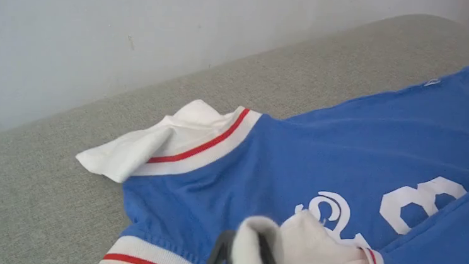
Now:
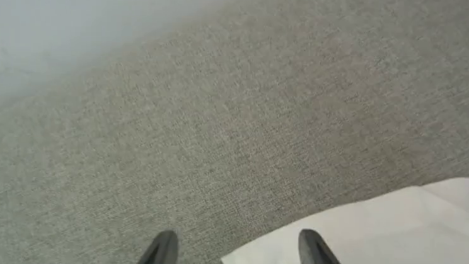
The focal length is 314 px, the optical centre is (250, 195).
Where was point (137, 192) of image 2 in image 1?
[42, 161]
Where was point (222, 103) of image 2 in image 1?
[98, 119]
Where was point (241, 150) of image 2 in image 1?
[108, 136]
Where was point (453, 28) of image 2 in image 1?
[225, 79]
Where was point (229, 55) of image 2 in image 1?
[104, 99]
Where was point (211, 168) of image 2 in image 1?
[90, 145]
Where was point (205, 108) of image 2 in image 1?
[88, 122]
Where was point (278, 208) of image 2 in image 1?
hidden
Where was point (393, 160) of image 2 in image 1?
hidden
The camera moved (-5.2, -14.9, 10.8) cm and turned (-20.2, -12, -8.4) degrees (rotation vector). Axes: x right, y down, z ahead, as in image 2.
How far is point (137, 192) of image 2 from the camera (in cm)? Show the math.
Same point in image 1: (42, 161)
Lens distortion: small
Corrected for the turn = (42, 161) rotated by (20.2, 12, 8.4) degrees = (123, 23)
Shift in y = 23 - 192 = -169 px
Pixels from centre = 23 - 195 = -172 px
Depth = (focal length * move down - pixels from centre * move ahead) / shift = (314 * (-14.9) - (-172) * 10.8) / (-169) = (-4678.6 - (-1857.6)) / (-169) = -2821 / (-169) = 16.7 cm
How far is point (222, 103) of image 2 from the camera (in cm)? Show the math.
Same point in image 1: (98, 119)
Lens distortion: small
Corrected for the turn = (98, 119) rotated by (20.2, 12, 8.4) degrees = (176, -23)
Shift in y = -23 - 103 = -126 px
Pixels from centre = -23 - 195 = -218 px
Depth = (focal length * move down - pixels from centre * move ahead) / shift = (314 * (-14.9) - (-218) * 10.8) / (-126) = (-4678.6 - (-2354.4)) / (-126) = -2324.2 / (-126) = 18.4 cm
